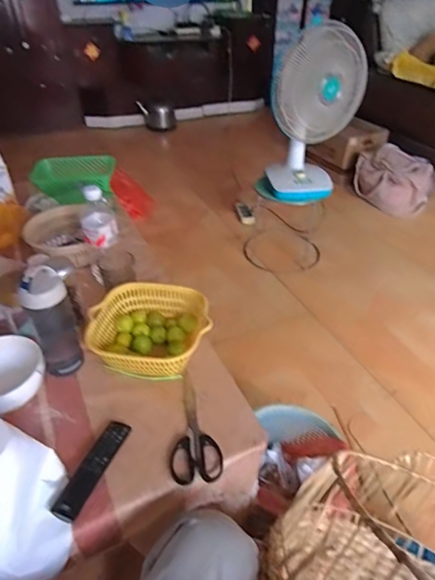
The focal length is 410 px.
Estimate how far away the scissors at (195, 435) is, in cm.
64.4
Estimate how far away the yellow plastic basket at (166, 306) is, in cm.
75.2
